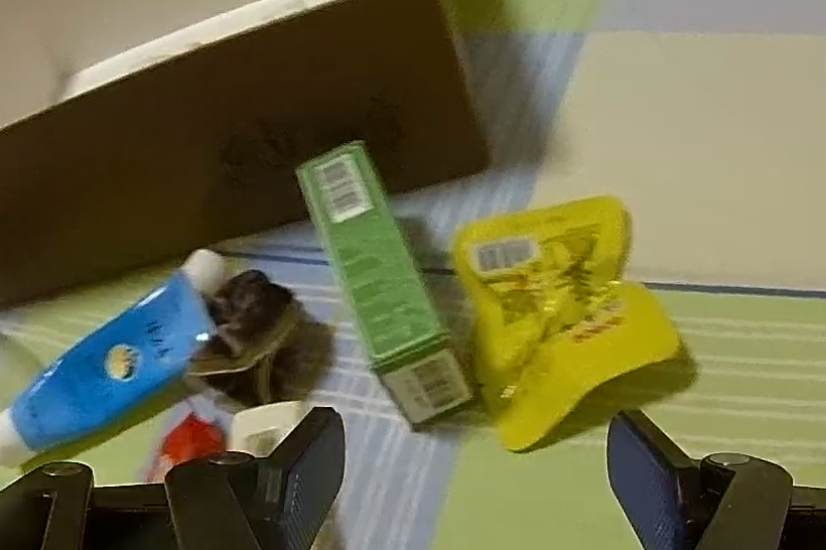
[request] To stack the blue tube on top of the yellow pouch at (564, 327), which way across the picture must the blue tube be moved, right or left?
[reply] right
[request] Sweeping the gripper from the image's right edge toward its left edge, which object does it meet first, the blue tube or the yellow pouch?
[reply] the yellow pouch
